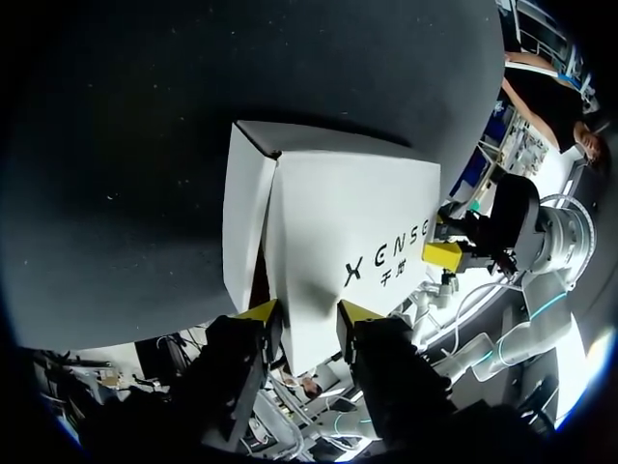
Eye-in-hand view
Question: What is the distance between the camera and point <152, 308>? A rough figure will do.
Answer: Close to 13cm.

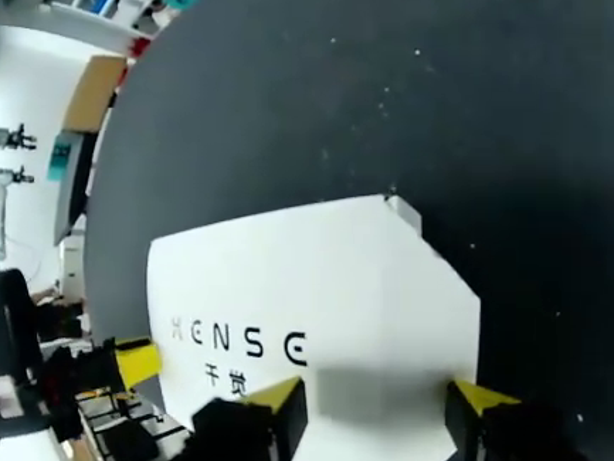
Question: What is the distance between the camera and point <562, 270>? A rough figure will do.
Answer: Close to 9cm.

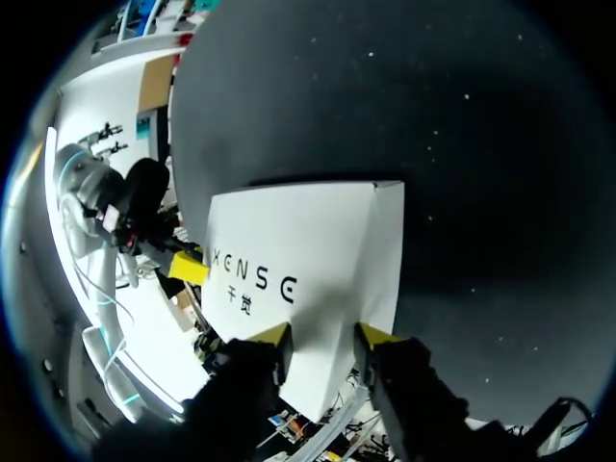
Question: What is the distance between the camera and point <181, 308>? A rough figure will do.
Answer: Close to 251cm.

